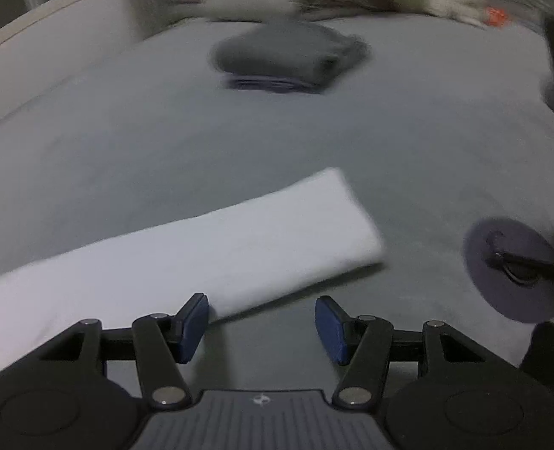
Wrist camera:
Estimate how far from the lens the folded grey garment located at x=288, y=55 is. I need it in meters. Maybe 0.355 m.
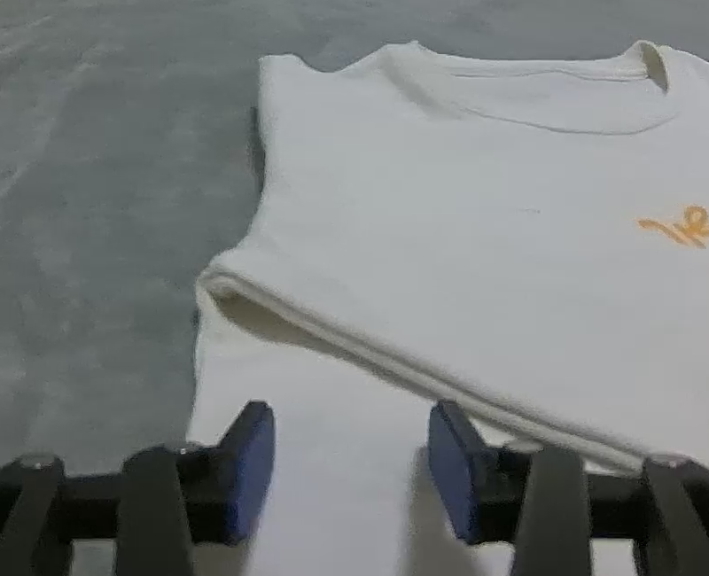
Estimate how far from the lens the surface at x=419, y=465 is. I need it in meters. Maybe 0.168 m.
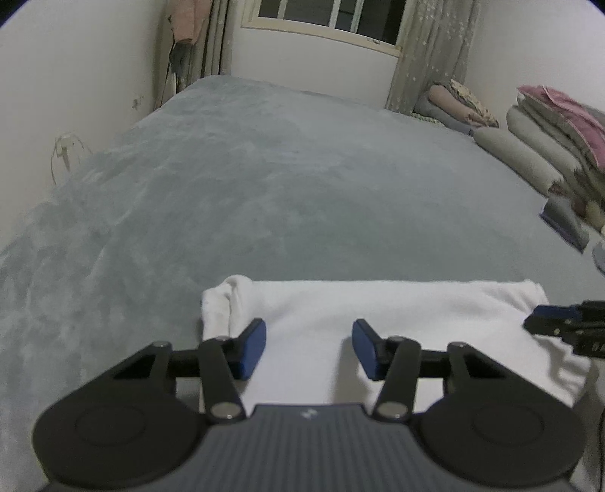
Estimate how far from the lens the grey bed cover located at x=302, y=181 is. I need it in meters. Maybe 0.352 m.
